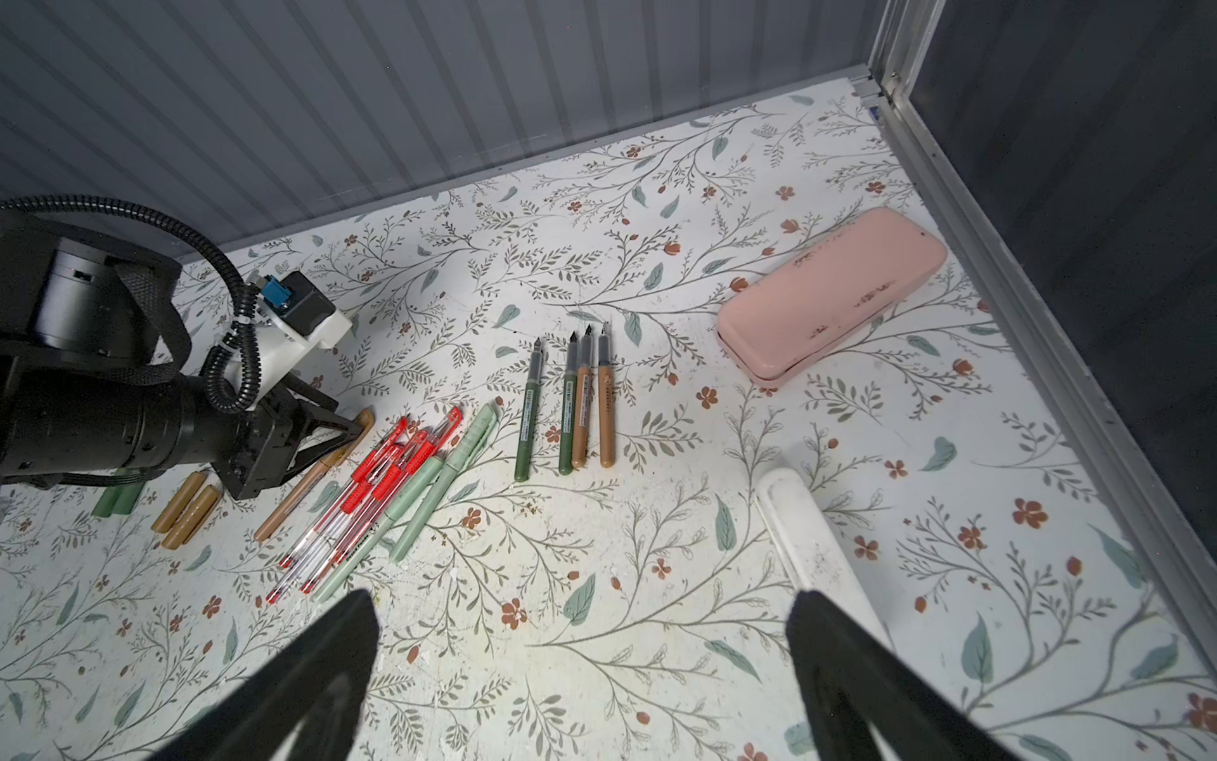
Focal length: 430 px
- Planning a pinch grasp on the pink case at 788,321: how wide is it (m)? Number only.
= 0.071
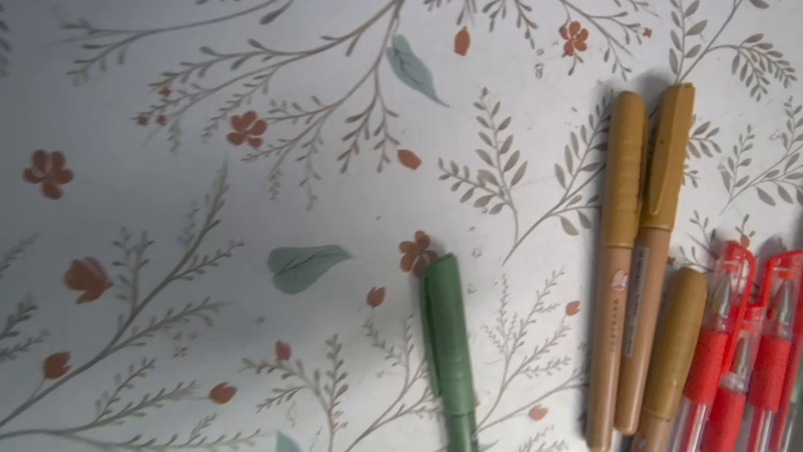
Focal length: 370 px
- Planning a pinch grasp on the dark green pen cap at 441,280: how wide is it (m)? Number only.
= 0.017
